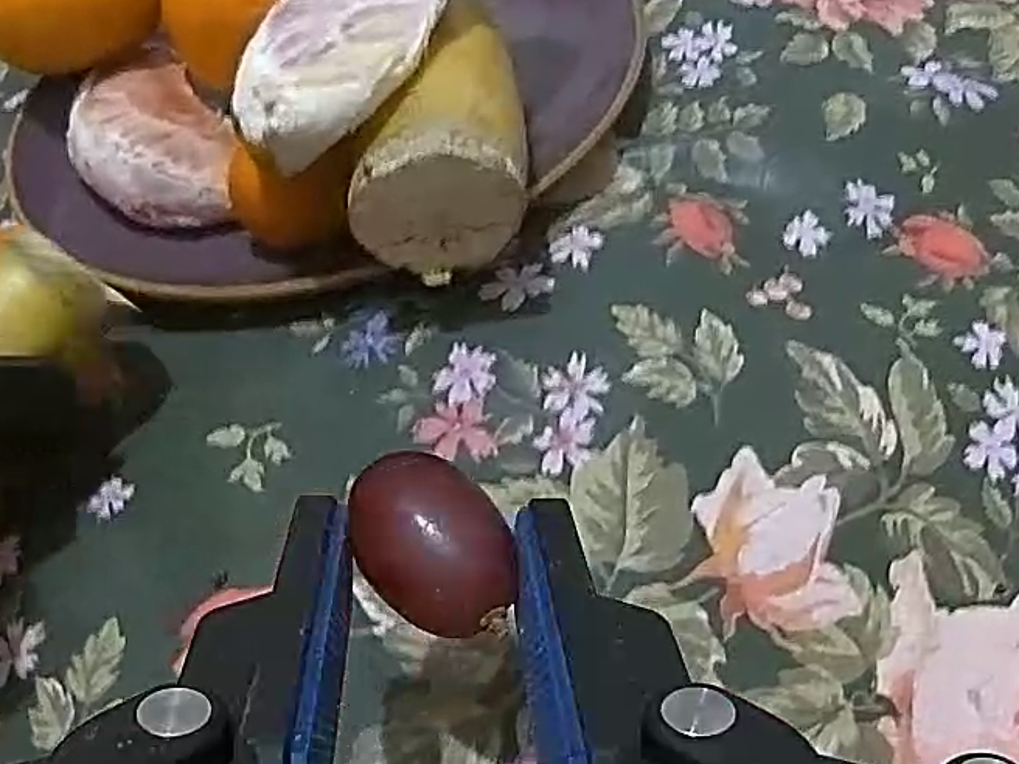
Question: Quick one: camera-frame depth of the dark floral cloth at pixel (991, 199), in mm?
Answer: That's 215 millimeters.

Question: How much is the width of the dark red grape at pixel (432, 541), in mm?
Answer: Best guess: 24 millimeters.

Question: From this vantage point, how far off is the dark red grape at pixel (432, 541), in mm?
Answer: 108 millimeters or so.

